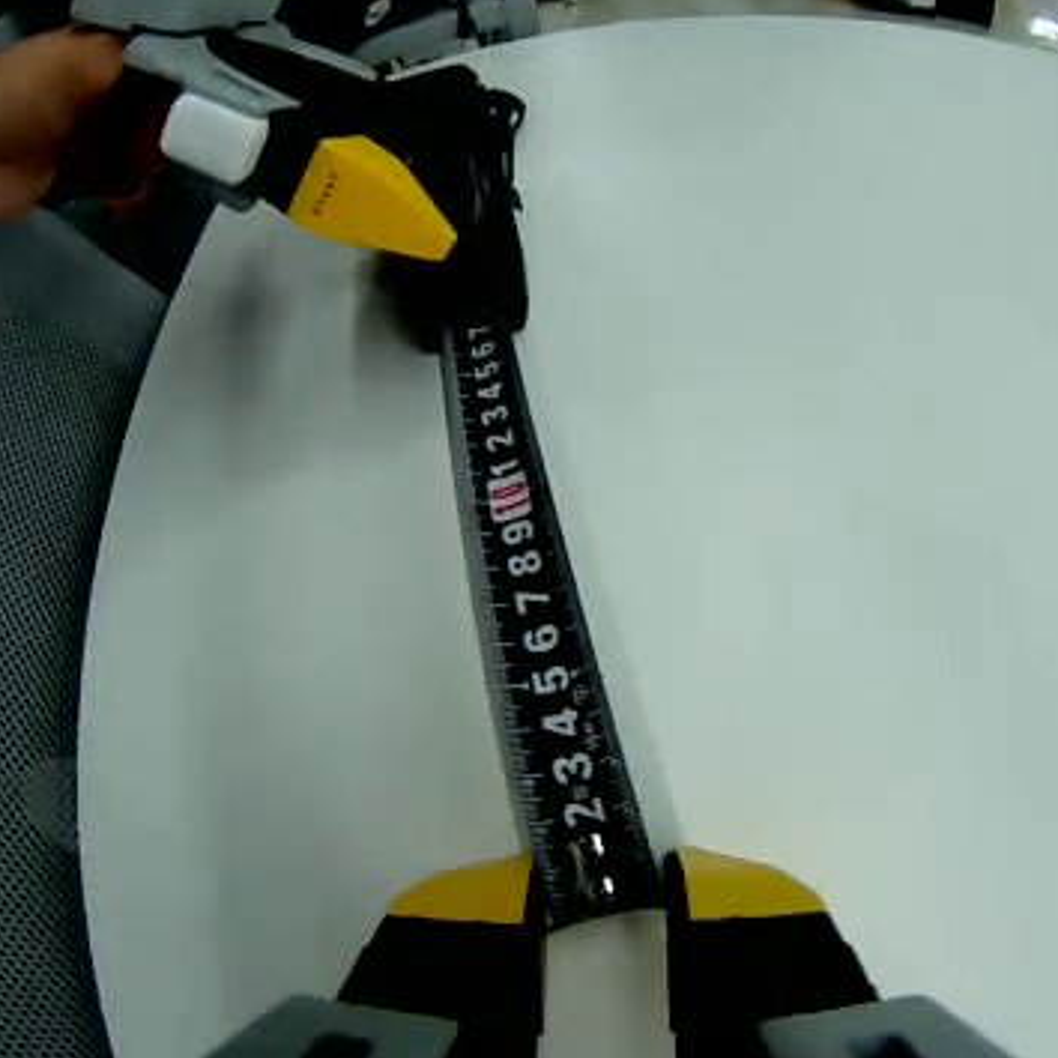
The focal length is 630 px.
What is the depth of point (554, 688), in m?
0.127
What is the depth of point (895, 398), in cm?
17.8
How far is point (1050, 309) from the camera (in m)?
0.196
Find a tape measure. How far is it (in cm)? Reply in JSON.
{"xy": [572, 781], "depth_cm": 11.6}
